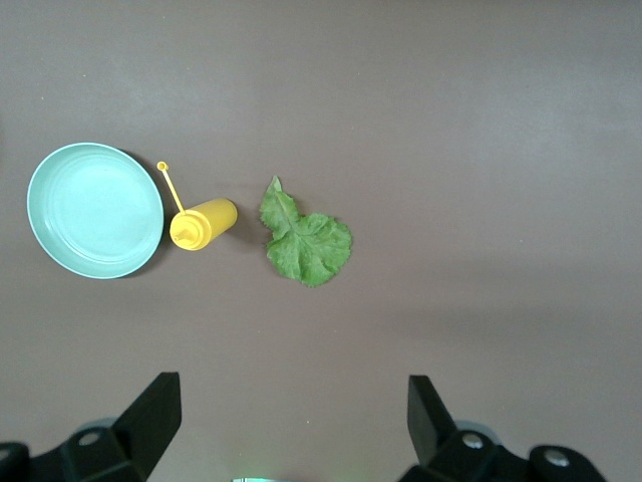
Is the spot at (x=118, y=393) further away from the camera than the spot at (x=46, y=100)?
yes

How far is the spot at (x=32, y=277) from where the picture was taken?
0.605 meters from the camera.

From where the camera is, is the spot at (x=384, y=371) the more distant one compared to the spot at (x=201, y=75)?
yes

Is the spot at (x=387, y=341) less than 0.4 meters away from where the picture was taken?
no

